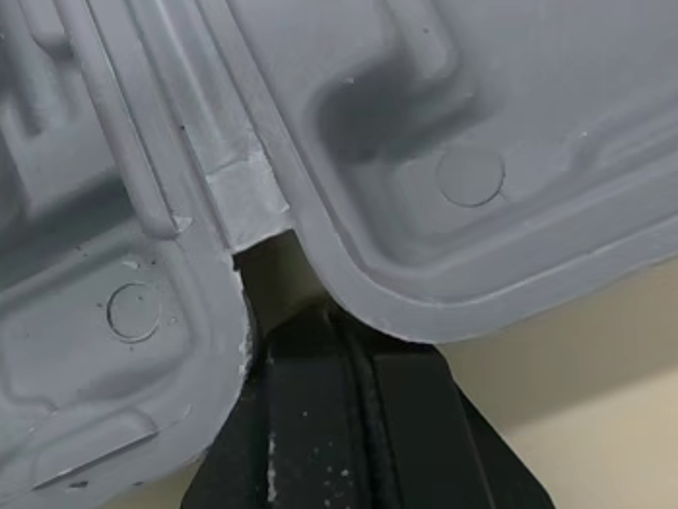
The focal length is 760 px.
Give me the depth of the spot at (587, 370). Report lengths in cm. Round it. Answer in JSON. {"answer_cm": 9}
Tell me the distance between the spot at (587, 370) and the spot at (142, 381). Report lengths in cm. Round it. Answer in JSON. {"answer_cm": 5}
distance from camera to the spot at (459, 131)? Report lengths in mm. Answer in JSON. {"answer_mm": 97}
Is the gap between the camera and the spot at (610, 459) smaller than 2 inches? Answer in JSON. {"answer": false}
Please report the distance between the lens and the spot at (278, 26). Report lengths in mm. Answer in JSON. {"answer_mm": 92}
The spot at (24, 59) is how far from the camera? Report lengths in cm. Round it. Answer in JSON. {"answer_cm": 10}
